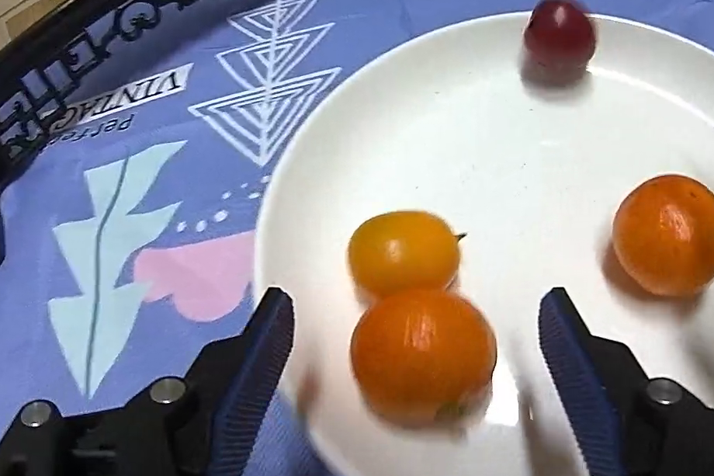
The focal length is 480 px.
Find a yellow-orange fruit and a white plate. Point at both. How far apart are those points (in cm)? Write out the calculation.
Yellow-orange fruit: pixel (404, 252), depth ≈ 15.9 cm
White plate: pixel (500, 149), depth ≈ 22.6 cm
Difference across the image ≈ 5.9 cm
Depth difference = 22.6 - 15.9 = 6.7 cm
Distance = √(difference across the image² + depth difference²) = √(5.9² + 6.7²) = 8.9 cm
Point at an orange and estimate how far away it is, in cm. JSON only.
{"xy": [424, 356], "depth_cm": 12.9}
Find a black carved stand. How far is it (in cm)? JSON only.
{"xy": [150, 17], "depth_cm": 31.6}
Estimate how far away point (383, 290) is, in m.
0.158
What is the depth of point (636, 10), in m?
0.295
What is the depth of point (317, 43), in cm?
32.3
